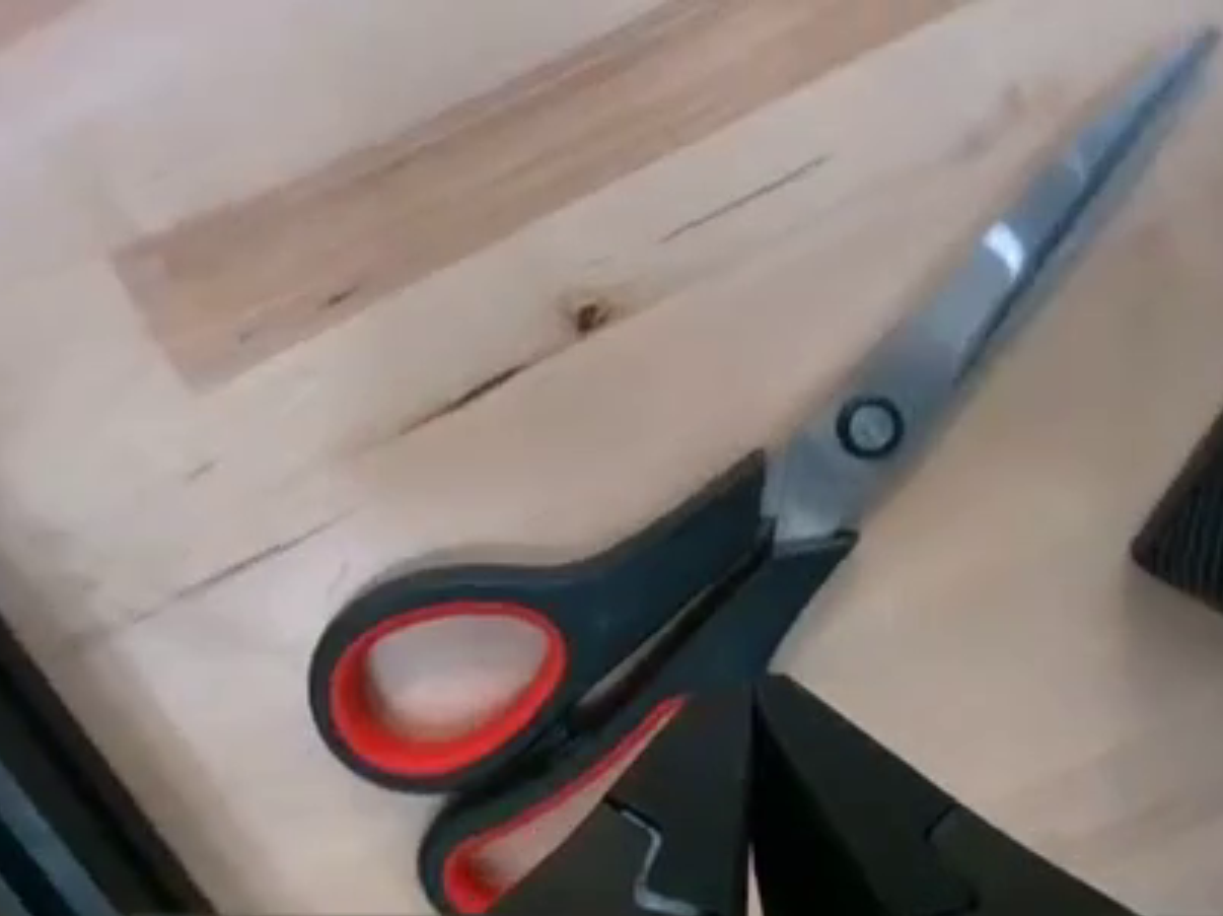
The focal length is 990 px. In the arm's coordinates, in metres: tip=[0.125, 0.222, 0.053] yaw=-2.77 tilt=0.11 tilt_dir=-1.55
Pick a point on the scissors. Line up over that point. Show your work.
Scissors: pixel (664, 613)
Spot straight below the gripper: (723, 584)
Error right in the picture ≈ -0.009 m
Error up in the picture ≈ -0.005 m
Picture right, in the arm's axes = (cos(yaw), sin(yaw)) = (cos(-2.77), sin(-2.77)) = (-0.932, -0.363)
Picture up, in the arm's axes = (-sin(yaw), cos(yaw)) = (0.363, -0.932)
Move = error right × picture right + error up × picture up = -0.009 × (-0.932, -0.363) + (-0.005) × (0.363, -0.932) = (0.007, 0.008) m
Target = tip + move = (0.125, 0.222) + (0.007, 0.008) = (0.132, 0.230) m
Distance to move = √(0.007² + 0.008²) = 0.011 m
Lined up before the move (within 0.02 m)? 0.011 < 0.02, so yes
